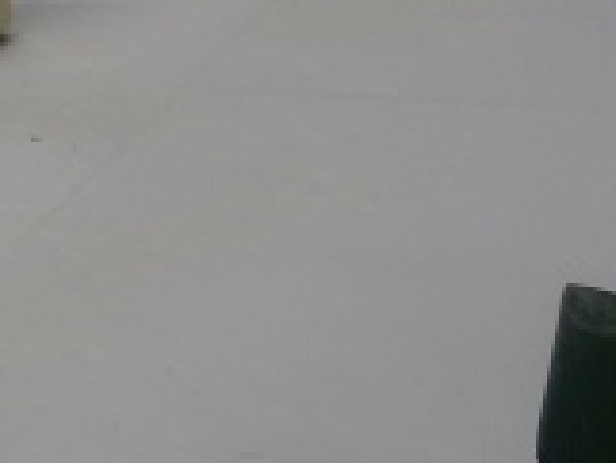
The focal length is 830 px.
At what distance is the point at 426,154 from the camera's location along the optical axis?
0.303 m

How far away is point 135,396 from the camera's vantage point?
201 mm

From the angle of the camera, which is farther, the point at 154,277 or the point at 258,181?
the point at 258,181

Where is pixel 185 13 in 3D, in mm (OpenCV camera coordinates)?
(-67, -117, 457)

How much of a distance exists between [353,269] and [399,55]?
6.59 inches

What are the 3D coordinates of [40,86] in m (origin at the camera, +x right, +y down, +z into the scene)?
(-0.125, -0.068, 0.382)

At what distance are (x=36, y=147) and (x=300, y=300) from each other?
15.1 centimetres

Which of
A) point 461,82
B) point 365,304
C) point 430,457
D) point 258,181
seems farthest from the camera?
point 461,82

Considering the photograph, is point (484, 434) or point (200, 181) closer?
point (484, 434)

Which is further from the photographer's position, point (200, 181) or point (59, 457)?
point (200, 181)

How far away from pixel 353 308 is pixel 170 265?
59 millimetres

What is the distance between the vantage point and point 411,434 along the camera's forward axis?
0.189 meters

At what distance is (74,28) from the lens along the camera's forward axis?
0.450 m

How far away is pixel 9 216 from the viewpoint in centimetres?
28.0

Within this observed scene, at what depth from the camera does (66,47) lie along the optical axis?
1.387 ft

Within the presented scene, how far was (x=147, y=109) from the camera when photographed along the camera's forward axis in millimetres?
351

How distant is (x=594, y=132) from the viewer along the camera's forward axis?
0.311 m

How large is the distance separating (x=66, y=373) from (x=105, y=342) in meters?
0.015

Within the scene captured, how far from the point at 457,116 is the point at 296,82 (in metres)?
0.074

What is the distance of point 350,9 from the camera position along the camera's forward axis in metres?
0.441

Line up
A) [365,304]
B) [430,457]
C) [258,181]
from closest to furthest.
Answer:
[430,457] < [365,304] < [258,181]

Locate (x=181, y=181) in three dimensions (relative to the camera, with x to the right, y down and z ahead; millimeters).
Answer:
(-45, -17, 296)

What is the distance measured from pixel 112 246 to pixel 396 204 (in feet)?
0.301
